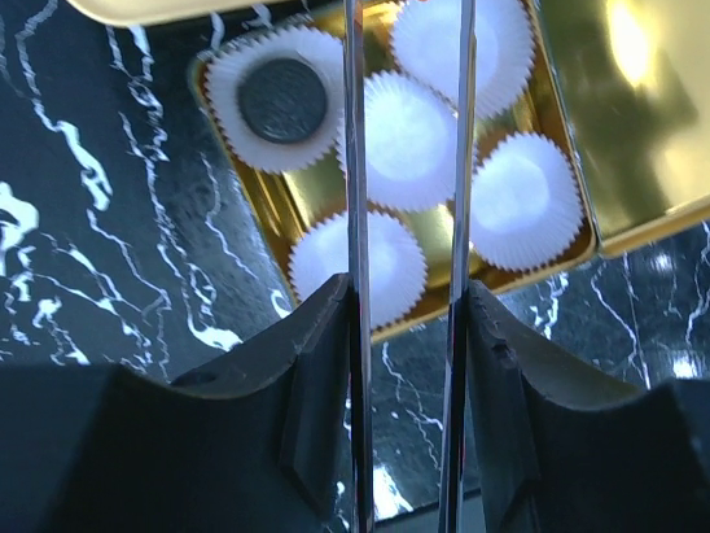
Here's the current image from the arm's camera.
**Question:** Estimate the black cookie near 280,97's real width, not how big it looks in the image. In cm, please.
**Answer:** 4.7 centimeters

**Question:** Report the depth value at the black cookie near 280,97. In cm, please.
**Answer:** Somewhere near 27.0 centimeters.

